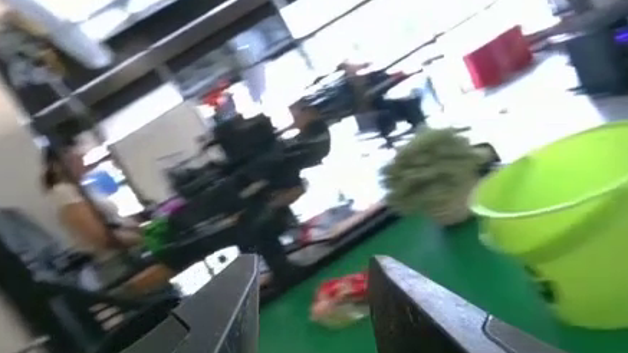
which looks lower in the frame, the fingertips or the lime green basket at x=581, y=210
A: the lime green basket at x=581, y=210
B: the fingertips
B
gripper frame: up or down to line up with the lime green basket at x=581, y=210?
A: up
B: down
B
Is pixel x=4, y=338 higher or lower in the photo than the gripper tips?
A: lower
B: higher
A
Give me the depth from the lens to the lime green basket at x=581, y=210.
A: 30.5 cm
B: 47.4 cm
A
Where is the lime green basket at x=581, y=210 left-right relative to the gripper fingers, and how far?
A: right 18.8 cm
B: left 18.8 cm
A
